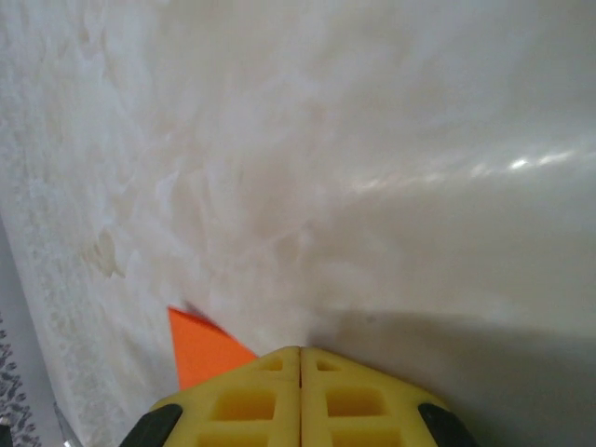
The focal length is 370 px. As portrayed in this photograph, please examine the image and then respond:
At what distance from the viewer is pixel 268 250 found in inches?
3.78

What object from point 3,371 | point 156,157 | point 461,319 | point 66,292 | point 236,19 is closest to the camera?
point 461,319

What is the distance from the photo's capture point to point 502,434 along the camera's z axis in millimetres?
61

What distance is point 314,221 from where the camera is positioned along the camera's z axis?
0.082 metres

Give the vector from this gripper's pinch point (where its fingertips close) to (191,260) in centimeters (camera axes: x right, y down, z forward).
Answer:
(-3.8, -2.4, 3.6)

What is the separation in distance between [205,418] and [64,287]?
0.324 meters

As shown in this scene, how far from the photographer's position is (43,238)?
1.118 ft

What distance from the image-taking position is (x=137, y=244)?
165 millimetres

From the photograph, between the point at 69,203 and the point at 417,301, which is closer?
the point at 417,301

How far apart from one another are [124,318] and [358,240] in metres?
0.180

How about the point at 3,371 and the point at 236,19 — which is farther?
the point at 3,371

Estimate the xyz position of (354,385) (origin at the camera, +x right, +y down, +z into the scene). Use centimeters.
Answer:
(1.1, 3.1, 7.1)

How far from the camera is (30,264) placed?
17.58 inches

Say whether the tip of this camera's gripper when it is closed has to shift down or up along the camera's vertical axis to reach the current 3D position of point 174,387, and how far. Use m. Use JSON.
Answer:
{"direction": "down", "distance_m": 0.041}

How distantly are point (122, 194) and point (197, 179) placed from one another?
69mm

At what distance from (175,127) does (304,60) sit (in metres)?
0.059

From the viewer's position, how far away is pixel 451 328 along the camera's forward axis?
0.064 meters

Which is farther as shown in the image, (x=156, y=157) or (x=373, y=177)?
(x=156, y=157)

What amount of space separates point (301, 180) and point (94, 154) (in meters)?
0.141

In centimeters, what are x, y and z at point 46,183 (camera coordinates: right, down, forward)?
(-19.1, -3.3, 27.5)

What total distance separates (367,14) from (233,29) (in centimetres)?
3.8

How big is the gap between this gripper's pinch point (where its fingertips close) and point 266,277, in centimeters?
2.4

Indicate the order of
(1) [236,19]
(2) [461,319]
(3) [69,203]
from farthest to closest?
(3) [69,203] → (1) [236,19] → (2) [461,319]

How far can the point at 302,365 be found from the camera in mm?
80

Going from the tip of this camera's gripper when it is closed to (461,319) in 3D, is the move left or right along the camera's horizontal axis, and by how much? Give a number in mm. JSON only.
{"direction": "right", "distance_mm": 27}

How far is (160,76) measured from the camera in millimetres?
115

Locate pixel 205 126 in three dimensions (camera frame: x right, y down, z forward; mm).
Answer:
(-26, -29, 104)
